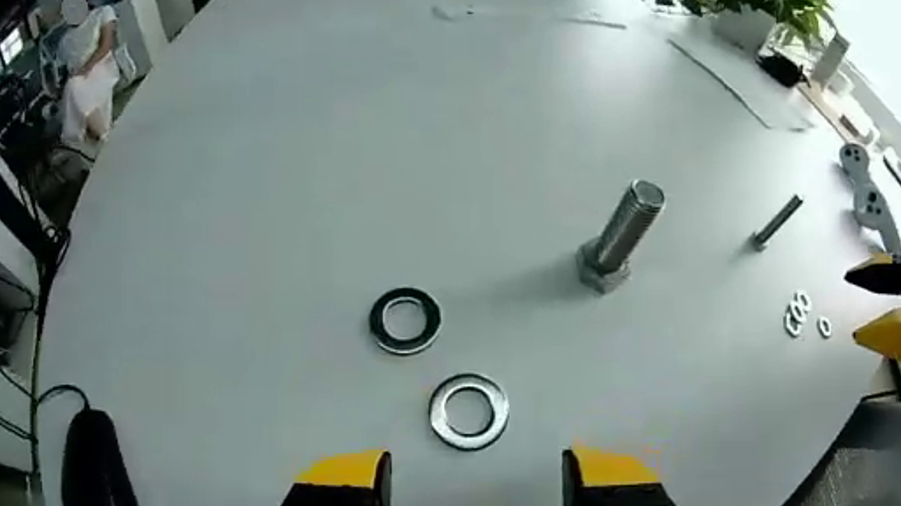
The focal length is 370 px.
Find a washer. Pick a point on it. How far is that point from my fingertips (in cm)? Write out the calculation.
Where the fingertips would meet: at (464, 432), depth ≈ 12.4 cm
Washer: at (475, 382), depth ≈ 17.3 cm
Ahead = object depth - fingertip depth = 17.3 - 12.4 = 4.9 cm
Right of the fingertips ≈ 0.4 cm
Down from the fingertips ≈ -0.7 cm
Total distance = sqrt(ahead^2 + right^2 + down^2) = sqrt(4.9^2 + 0.4^2 + (-0.7)^2) = 5.0 cm
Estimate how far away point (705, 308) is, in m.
0.203
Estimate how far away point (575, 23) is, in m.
0.412
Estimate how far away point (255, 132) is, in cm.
25.2
